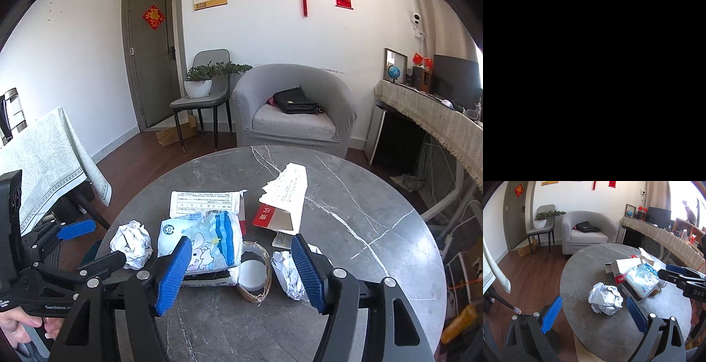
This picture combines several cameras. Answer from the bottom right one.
Of the round grey table near (589, 267) and the crumpled paper ball near (605, 298), the shallower in depth is the crumpled paper ball.
The width across the crumpled paper ball near (605, 298) works out to 53mm.
Between the blue-and-white plastic wrapper near (641, 280) and the round grey table near (589, 267), the distance is 136mm.
